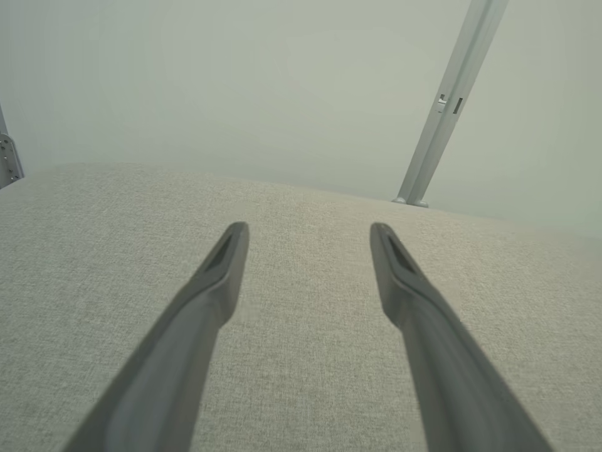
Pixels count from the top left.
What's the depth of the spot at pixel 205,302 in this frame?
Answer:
0.074 metres
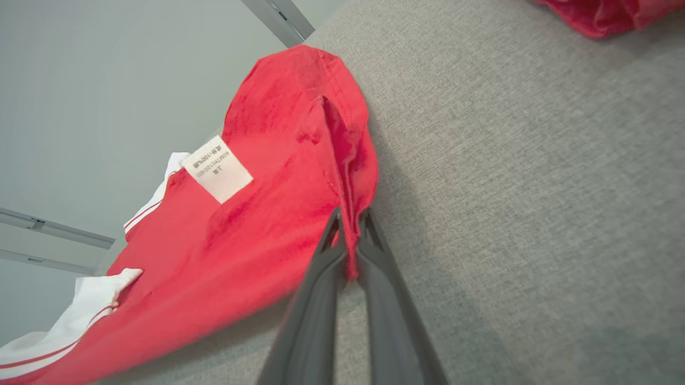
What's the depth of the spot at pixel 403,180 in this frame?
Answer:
0.138 metres
